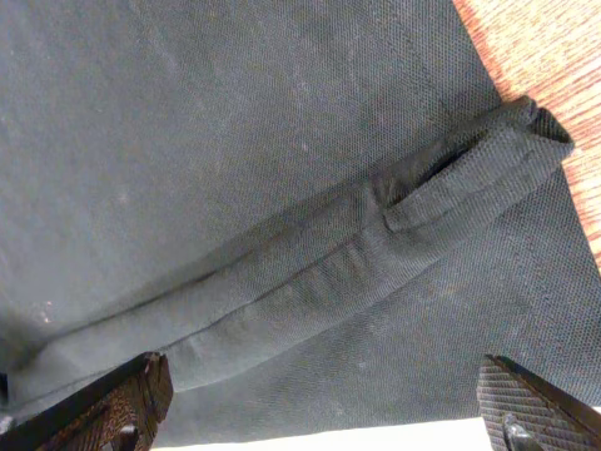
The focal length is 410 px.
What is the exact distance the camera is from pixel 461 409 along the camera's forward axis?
0.521ft

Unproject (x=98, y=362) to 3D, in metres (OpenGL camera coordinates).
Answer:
(-0.126, -0.086, -0.261)

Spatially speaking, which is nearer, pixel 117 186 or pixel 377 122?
pixel 377 122

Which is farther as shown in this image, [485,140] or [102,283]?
[102,283]

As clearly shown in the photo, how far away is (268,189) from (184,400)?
0.480ft

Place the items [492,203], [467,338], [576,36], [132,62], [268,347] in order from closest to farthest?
[576,36] < [492,203] < [467,338] < [132,62] < [268,347]

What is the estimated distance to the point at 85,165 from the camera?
0.670 ft

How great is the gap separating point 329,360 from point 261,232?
65mm

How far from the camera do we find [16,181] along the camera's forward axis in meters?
0.23

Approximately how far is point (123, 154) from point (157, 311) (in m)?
0.08

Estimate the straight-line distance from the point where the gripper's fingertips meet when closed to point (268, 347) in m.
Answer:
0.10

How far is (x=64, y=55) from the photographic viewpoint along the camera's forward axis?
0.18 meters

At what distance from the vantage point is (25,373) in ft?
1.01

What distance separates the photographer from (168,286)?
8.24 inches

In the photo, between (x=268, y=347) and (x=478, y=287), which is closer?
(x=478, y=287)

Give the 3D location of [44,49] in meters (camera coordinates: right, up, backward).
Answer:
(-0.115, 0.079, -0.188)

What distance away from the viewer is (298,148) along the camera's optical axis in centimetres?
15.0

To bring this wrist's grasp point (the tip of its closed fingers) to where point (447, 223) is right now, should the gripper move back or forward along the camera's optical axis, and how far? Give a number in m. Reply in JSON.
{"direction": "forward", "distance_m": 0.040}

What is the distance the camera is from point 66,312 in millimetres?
261

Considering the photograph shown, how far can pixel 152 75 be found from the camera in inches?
6.59

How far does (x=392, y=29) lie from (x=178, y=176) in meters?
0.11

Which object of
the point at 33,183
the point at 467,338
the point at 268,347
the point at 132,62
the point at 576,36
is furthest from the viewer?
the point at 33,183

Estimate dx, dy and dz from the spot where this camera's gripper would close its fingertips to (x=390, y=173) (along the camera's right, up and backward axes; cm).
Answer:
(2.5, 5.2, -4.3)

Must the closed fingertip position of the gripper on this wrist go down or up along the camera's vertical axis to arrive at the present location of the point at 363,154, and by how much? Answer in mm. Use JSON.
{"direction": "up", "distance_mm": 59}

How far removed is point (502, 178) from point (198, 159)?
0.12 metres

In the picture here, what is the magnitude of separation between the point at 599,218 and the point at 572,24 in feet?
0.18

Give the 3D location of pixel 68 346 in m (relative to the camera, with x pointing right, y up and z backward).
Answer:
(-0.150, -0.078, -0.270)
